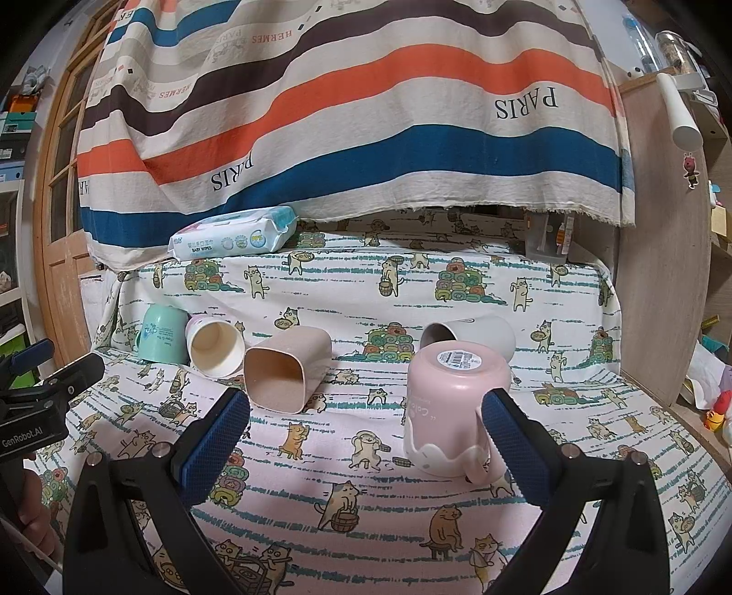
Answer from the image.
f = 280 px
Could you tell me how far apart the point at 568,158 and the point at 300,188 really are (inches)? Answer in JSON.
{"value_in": 15.9}
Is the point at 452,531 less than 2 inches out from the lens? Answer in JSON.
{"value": false}
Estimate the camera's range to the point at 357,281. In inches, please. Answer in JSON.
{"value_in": 15.2}
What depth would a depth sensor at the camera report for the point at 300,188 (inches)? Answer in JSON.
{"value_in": 16.5}
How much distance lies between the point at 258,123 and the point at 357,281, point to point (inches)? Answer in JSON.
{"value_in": 13.7}
